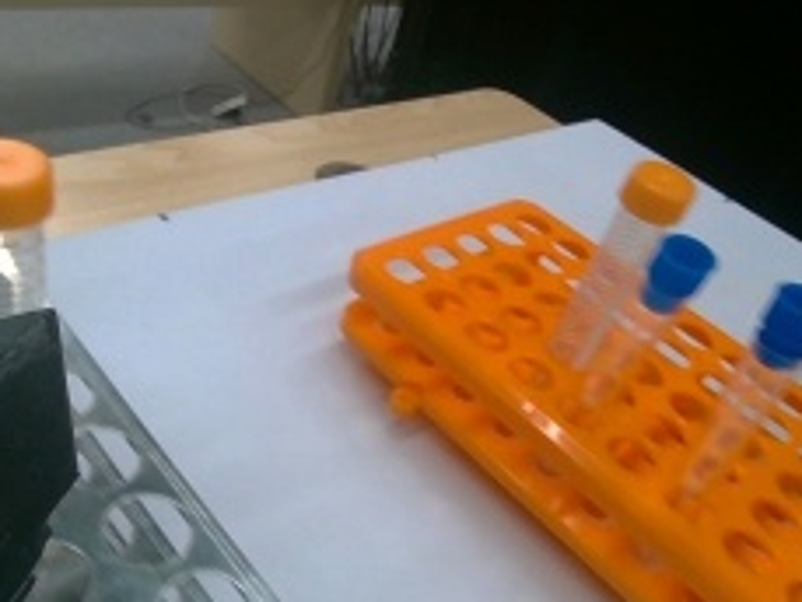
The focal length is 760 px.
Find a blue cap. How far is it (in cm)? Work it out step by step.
Position in the image: (681, 264)
Edge pixels: (655, 311), (696, 238)
Apparent size = √((696 - 655)² + (311 - 238)²) = 84 px
Physical size ≈ 2.3 cm
Depth = focal length · physical size / apparent size = 760 · 2.3 / 84 = 20.8 cm
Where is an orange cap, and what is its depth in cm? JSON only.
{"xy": [1, 166], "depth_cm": 16.6}
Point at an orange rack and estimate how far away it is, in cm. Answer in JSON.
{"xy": [765, 575], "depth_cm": 23.2}
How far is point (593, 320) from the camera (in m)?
0.256
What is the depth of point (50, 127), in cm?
173.5
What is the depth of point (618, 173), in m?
0.553
